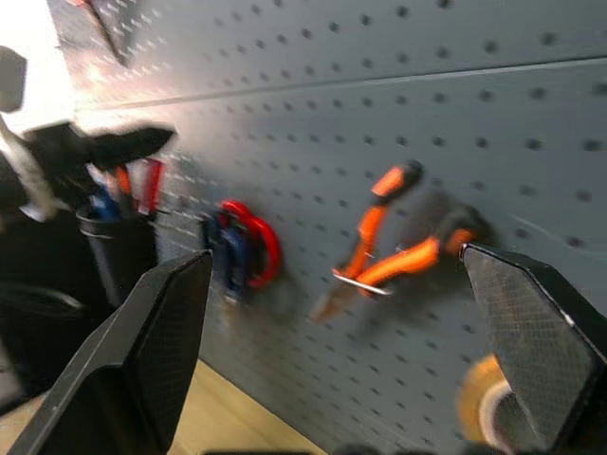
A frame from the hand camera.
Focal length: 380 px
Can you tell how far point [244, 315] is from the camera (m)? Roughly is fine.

That's 0.43 meters.

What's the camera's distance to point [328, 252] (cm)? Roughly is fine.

Roughly 31 centimeters.

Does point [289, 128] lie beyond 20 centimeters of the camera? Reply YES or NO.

YES

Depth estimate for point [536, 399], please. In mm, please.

74 millimeters from the camera.

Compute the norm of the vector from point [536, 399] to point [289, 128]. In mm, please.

It's about 252 millimeters.

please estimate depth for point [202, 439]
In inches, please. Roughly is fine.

Around 16 inches.

